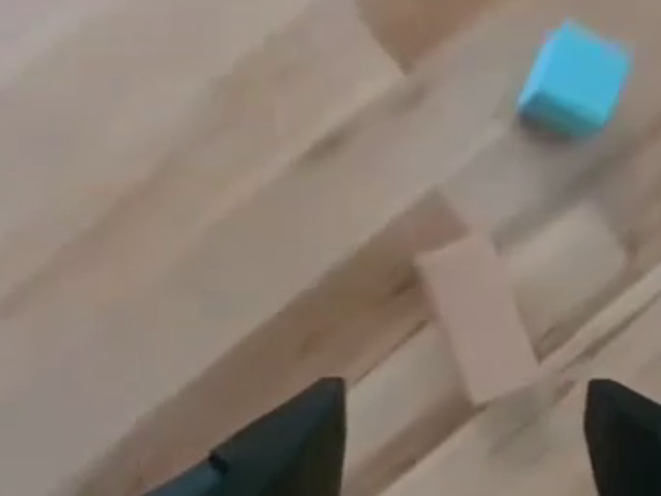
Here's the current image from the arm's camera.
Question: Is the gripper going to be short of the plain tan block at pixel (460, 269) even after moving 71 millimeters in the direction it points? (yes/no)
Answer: Yes

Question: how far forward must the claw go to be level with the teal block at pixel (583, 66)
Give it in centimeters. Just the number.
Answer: 15.7

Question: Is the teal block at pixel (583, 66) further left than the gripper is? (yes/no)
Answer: No

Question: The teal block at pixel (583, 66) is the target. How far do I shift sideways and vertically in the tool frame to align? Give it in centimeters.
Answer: 5.2 to the right, 6.0 up

